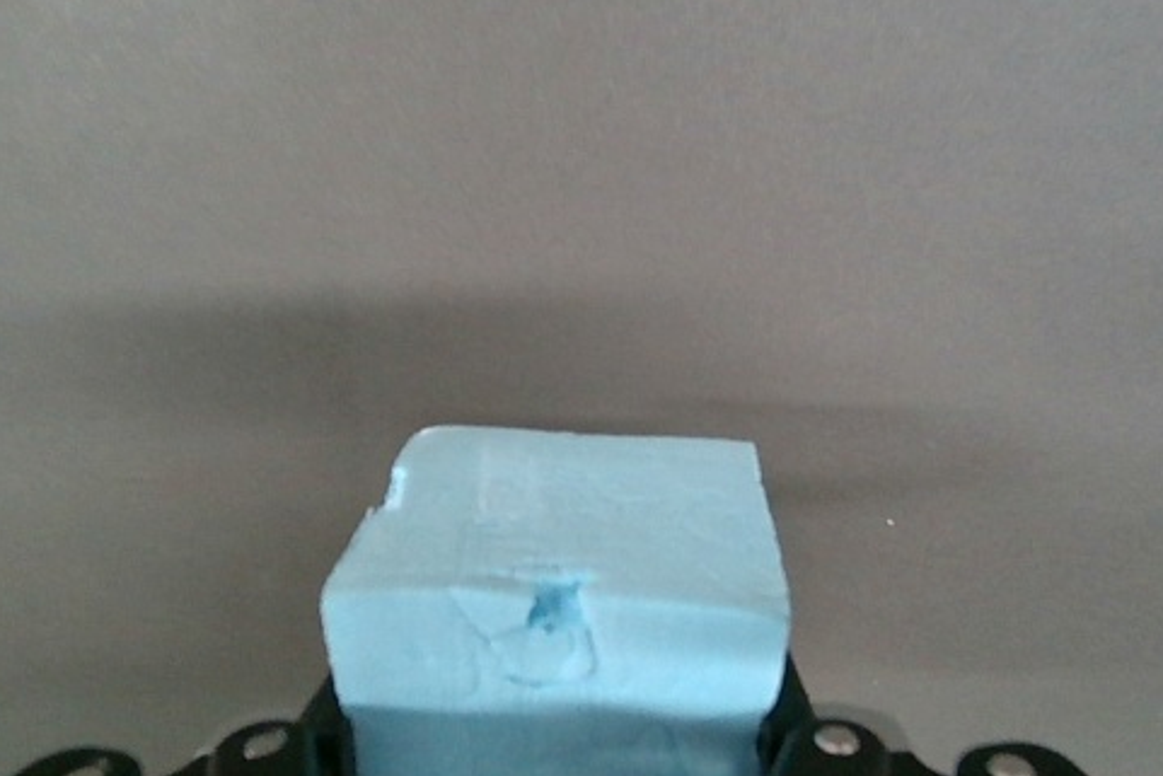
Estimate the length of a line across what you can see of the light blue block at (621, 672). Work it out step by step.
Actual span ≈ 5.8 cm
Endpoints: (332, 672), (782, 672)
Span in pixels = 782 − 332 = 450 px
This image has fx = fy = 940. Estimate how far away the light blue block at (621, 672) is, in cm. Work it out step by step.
Distance from the camera = focal length × actual span ÷ span in pixels = 940 × 5.8 ÷ 450 = 12.1 cm
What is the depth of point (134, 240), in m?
0.229
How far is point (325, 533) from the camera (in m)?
0.247
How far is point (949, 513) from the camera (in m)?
0.240
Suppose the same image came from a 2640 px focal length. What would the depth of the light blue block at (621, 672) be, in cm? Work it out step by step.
Distance from the camera = focal length × actual span ÷ span in pixels = 2640 × 5.8 ÷ 450 = 34.0 cm
